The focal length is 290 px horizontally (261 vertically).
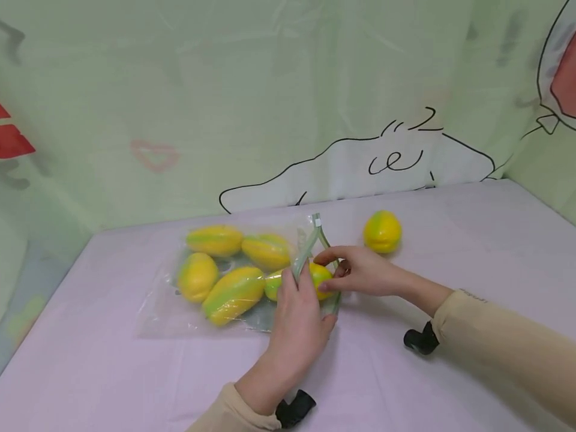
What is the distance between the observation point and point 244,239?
1.757 feet

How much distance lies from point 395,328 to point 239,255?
29.9cm

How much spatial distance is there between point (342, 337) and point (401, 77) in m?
0.456

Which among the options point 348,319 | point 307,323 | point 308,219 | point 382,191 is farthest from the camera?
point 382,191

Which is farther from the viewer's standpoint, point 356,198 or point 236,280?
point 356,198

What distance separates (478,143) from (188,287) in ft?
2.153

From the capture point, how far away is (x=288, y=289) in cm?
37.0

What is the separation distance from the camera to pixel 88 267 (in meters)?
0.594

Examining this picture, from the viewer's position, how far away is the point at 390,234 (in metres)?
0.499

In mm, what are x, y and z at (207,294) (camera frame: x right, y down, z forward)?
(-128, 137, 461)

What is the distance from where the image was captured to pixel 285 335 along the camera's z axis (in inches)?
12.66

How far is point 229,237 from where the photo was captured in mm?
542

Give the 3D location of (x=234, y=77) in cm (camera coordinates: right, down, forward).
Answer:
(-8.3, -23.8, 45.0)

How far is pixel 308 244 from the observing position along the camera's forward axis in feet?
1.422

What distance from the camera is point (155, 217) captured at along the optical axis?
655 millimetres

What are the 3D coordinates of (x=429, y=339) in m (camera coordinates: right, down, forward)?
(0.177, 0.171, 0.351)

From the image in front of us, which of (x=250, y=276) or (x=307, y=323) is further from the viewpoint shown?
(x=250, y=276)

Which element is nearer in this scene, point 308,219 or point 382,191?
point 308,219

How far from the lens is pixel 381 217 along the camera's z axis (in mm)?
525

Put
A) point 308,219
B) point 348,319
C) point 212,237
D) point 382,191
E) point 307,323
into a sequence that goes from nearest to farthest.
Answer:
point 307,323 < point 348,319 < point 308,219 < point 212,237 < point 382,191

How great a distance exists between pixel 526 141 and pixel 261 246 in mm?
636

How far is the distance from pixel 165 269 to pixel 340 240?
1.261ft

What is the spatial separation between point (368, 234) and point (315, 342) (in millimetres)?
248
